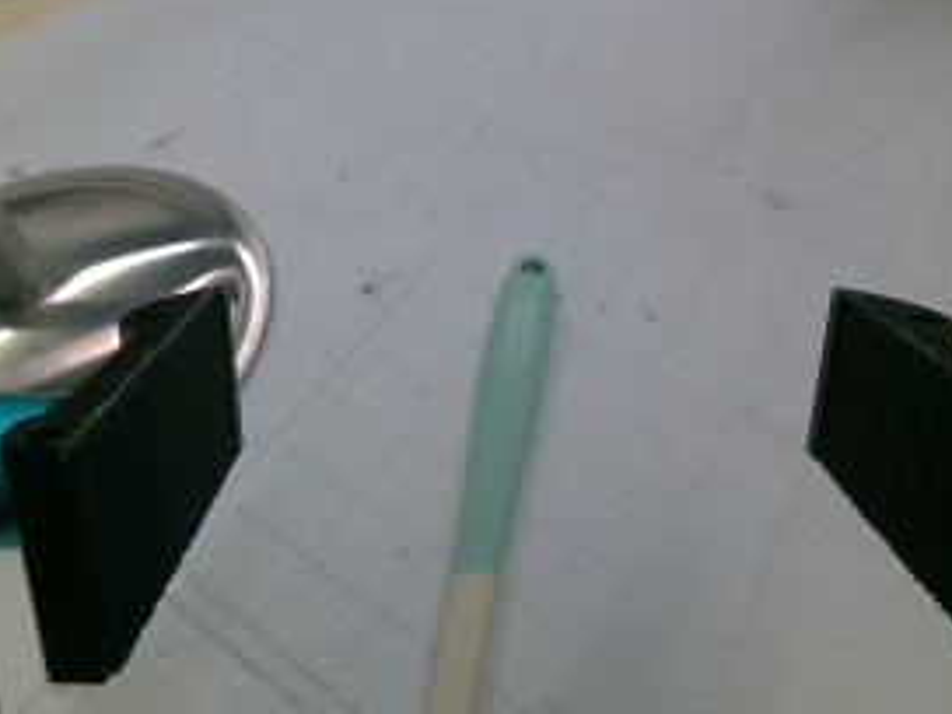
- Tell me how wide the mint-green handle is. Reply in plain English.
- Just about 1.7 centimetres.
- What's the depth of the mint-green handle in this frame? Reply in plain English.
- The mint-green handle sits about 22.6 centimetres away.
